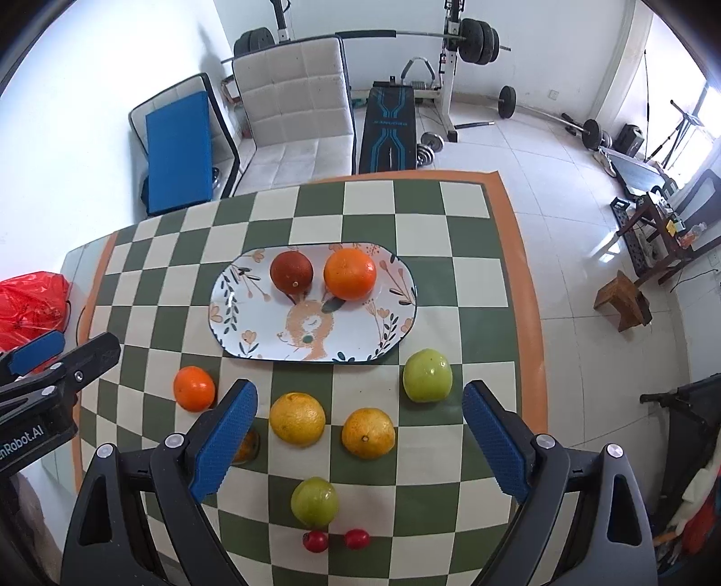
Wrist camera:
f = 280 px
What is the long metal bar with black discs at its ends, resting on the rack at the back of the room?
A barbell with weight plates
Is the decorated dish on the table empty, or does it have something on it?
It has two fruits on it
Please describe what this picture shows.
Several fruits lie on a green and white checkered tablecloth around a patterned dish holding two more, with robotic grippers in the foreground and exercise equipment in the room behind.
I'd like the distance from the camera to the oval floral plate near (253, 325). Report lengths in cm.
35.0 cm
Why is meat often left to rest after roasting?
Resting helps the meat retain its juices when it is carved.
